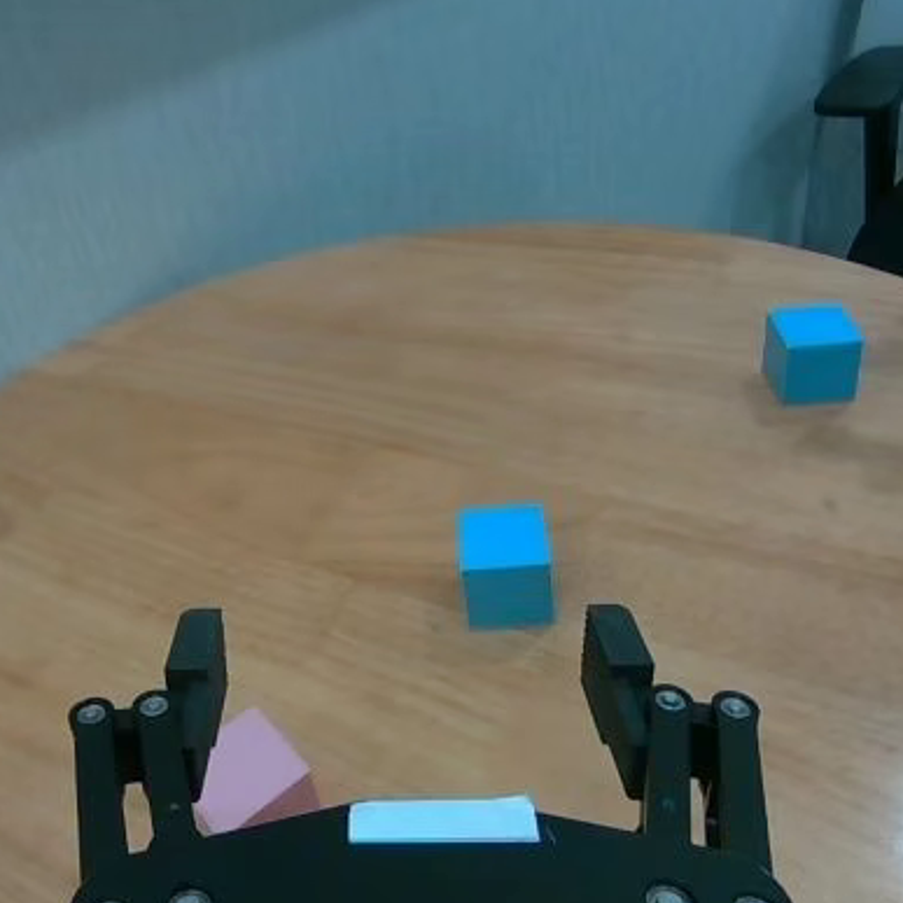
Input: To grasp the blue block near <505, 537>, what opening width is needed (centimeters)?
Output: Around 3.0 centimeters across.
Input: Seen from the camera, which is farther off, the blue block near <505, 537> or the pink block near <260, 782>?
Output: That would be the blue block.
